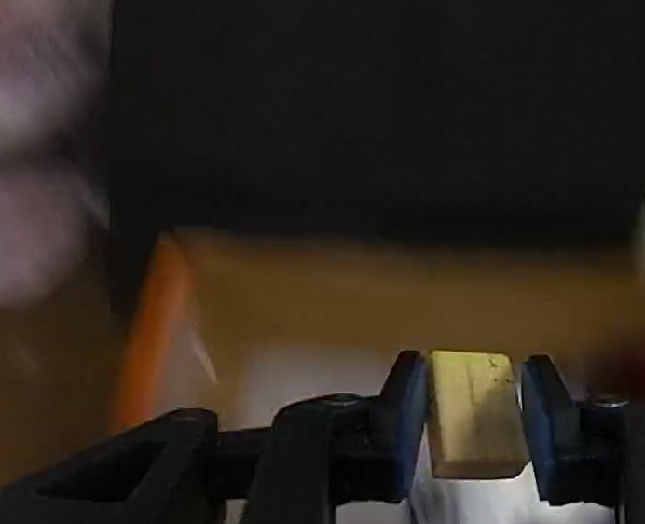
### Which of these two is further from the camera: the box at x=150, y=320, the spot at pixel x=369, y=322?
the spot at pixel x=369, y=322

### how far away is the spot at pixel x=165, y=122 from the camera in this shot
roughly 296 millimetres

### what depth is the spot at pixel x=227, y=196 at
roughly 314 millimetres

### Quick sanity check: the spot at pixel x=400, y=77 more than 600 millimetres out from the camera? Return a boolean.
false

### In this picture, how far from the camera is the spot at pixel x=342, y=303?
roughly 307 millimetres

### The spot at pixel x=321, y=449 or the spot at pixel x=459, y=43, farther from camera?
the spot at pixel x=459, y=43

